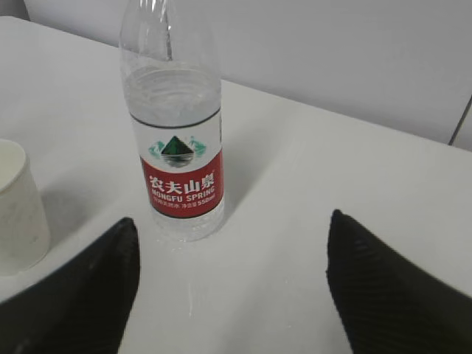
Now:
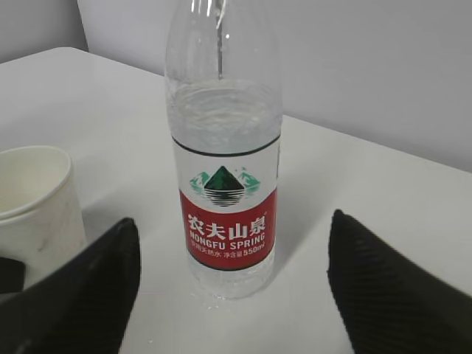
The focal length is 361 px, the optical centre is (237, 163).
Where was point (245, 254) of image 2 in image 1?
[199, 204]
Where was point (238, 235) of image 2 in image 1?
[192, 189]
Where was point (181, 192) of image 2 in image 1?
[142, 159]
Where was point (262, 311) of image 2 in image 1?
[217, 248]
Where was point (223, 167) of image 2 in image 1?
[175, 136]
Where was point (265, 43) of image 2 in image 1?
[209, 13]
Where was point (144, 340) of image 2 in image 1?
hidden
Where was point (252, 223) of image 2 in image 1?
[203, 179]
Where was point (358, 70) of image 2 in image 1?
[293, 38]
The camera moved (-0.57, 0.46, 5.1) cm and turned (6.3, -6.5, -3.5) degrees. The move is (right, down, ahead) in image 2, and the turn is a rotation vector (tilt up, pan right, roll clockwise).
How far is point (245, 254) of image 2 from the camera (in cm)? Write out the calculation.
In image 1: (199, 204)
Lens distortion: small
Without the rotation = (199, 204) rotated by (-6.3, 6.5, 3.5) degrees = (236, 243)
Parallax in y = 243 - 254 = -11 px
Pixels from centre = 243 - 163 = 80 px
Depth = (focal length · move down - pixels from centre · move ahead) / parallax = (361 · 0.46 - 80 · 5.1) / (-11) = (166.06 - 408) / (-11) = -241.94 / (-11) = 22.0 cm
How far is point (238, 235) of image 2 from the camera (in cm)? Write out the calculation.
In image 1: (192, 189)
Lens distortion: small
Without the rotation = (192, 189) rotated by (-6.3, 6.5, 3.5) degrees = (230, 227)
Parallax in x = 230 - 238 = -8 px, too small to triangulate
Estimated depth ≈ 21.6 cm
